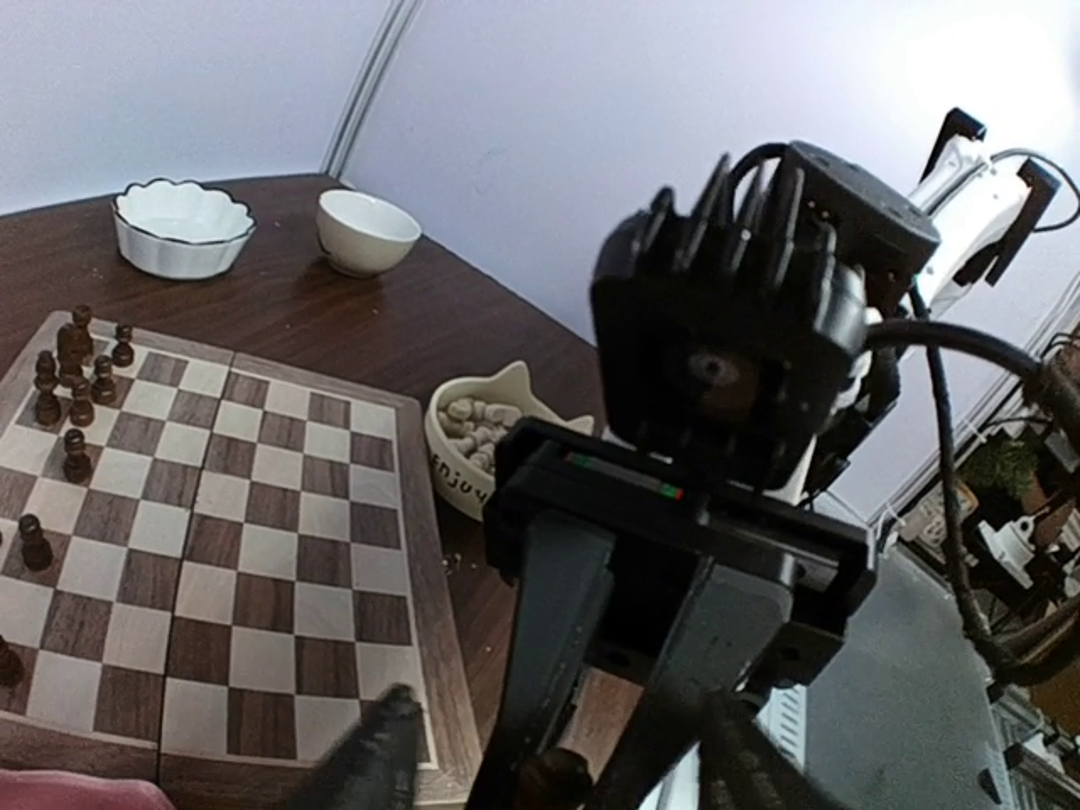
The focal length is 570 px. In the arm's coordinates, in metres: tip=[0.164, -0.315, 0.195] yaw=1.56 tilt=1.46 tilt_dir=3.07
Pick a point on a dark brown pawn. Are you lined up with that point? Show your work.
Dark brown pawn: at (76, 463)
Where the gripper would land if it went straight down: (533, 739)
Error right in the image: about -0.197 m
Error up in the image: about 0.117 m
Image right, in the arm's axes = (cos(yaw), sin(yaw)) = (cos(1.56), sin(1.56)) = (0.011, 1.000)
Image up, in the arm's axes = (-sin(yaw), cos(yaw)) = (-1.000, 0.011)
Move = error right * image right + error up * image up = -0.197 * (0.011, 1.000) + 0.117 * (-1.000, 0.011) = (-0.119, -0.196) m
Goal = tip + move = (0.164, -0.315) + (-0.119, -0.196) = (0.045, -0.511) m
Length of the move = sqrt((-0.119)^2 + (-0.196)^2) = 0.229 m
Lined up (within 0.02 m)? 0.229 >= 0.02, so no
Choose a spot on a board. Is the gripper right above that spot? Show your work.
Board: at (242, 586)
Where the gripper would land if it went straight down: (533, 739)
Error right in the image: about -0.089 m
Error up in the image: about 0.106 m
Image right, in the arm's axes = (cos(yaw), sin(yaw)) = (cos(1.56), sin(1.56)) = (0.011, 1.000)
Image up, in the arm's axes = (-sin(yaw), cos(yaw)) = (-1.000, 0.011)
Move = error right * image right + error up * image up = -0.089 * (0.011, 1.000) + 0.106 * (-1.000, 0.011) = (-0.107, -0.088) m
Goal = tip + move = (0.164, -0.315) + (-0.107, -0.088) = (0.057, -0.403) m
Length of the move = sqrt((-0.107)^2 + (-0.088)^2) = 0.139 m
Lined up (within 0.02 m)? 0.139 >= 0.02, so no
